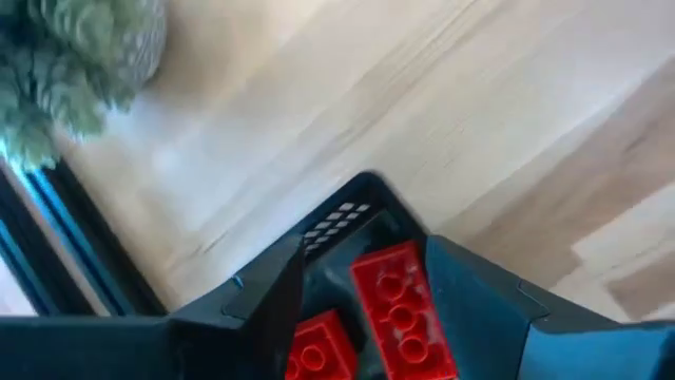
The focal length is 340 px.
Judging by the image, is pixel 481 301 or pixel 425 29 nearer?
pixel 481 301

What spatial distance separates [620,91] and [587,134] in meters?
0.023

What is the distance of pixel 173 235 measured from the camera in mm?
230

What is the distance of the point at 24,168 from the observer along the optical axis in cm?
14.4

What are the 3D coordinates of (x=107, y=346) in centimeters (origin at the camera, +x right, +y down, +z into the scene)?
(-2.4, 1.6, 3.5)

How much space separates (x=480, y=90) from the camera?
0.171m

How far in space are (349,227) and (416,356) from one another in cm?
7.2

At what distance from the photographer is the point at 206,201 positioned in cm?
22.1

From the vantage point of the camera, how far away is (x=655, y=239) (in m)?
0.155

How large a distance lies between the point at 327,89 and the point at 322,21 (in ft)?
0.123

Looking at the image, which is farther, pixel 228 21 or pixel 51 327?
pixel 228 21

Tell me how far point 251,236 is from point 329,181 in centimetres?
6.2

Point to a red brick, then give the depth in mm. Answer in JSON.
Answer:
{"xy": [401, 310], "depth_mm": 167}

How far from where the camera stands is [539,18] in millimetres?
161

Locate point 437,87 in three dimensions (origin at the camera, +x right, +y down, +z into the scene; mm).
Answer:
(50, -55, 177)

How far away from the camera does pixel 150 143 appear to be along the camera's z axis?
229 millimetres

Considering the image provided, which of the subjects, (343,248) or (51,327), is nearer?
(51,327)

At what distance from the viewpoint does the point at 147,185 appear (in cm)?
23.2
